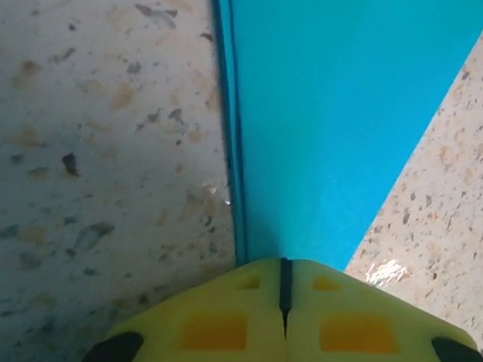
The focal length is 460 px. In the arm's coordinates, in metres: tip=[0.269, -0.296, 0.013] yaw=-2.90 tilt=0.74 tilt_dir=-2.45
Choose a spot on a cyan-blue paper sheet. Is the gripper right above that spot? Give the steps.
Cyan-blue paper sheet: pixel (348, 27)
Where the gripper would land: (276, 278)
Offset right in the picture ≈ 0.019 m
Offset up in the picture ≈ 0.052 m
Picture right, in the arm's axes = (cos(yaw), sin(yaw)) = (cos(-2.90), sin(-2.90)) = (-0.971, -0.239)
Picture up, in the arm's axes = (-sin(yaw), cos(yaw)) = (0.239, -0.971)
Move = offset right * picture right + offset up * picture up = 0.019 * (-0.971, -0.239) + 0.052 * (0.239, -0.971) = (-0.006, -0.055) m
New position = tip + move = (0.269, -0.296) + (-0.006, -0.055) = (0.263, -0.351) m
Distance to move = sqrt((-0.006)^2 + (-0.055)^2) = 0.055 m
Lined up (within 0.02 m)? 0.055 >= 0.02, so no
